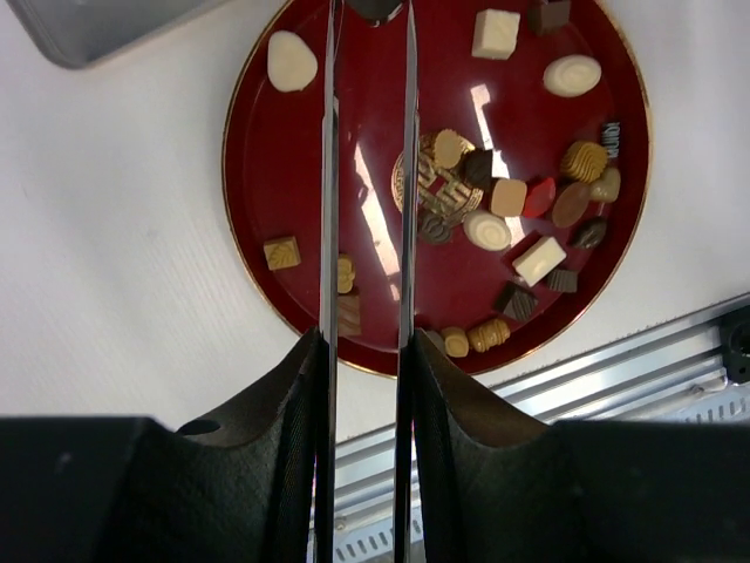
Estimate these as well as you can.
the cream-white bar at (545, 255) est. width (cm)	2
depth at the cream-white bar at (545, 255) (cm)	35
the plate at (496, 102) depth (cm)	33
3D distance between the cream-white bar at (545, 255) and the plate at (496, 102) (cm)	12
